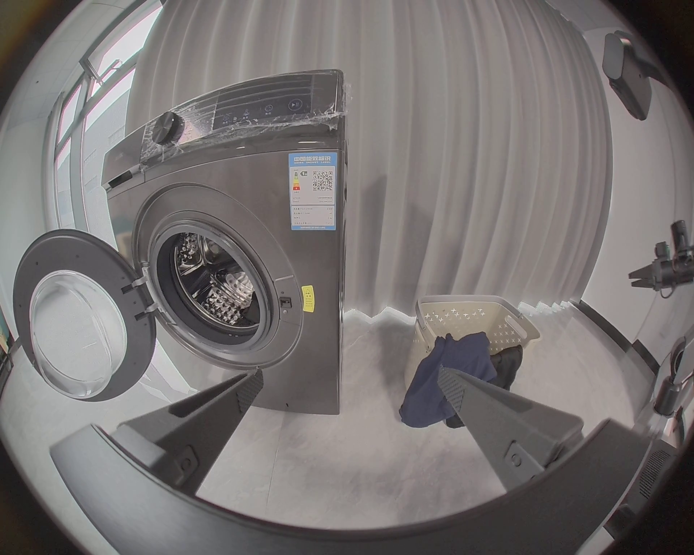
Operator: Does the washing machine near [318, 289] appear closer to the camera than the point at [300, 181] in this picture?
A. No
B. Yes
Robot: A.
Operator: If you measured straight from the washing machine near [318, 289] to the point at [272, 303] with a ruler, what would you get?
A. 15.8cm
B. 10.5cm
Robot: B.
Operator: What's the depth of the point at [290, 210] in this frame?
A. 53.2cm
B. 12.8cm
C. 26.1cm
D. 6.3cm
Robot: C.
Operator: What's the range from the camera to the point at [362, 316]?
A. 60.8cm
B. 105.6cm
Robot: B.
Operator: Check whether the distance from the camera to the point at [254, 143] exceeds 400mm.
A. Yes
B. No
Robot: B.
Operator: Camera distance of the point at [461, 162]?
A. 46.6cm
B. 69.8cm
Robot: B.
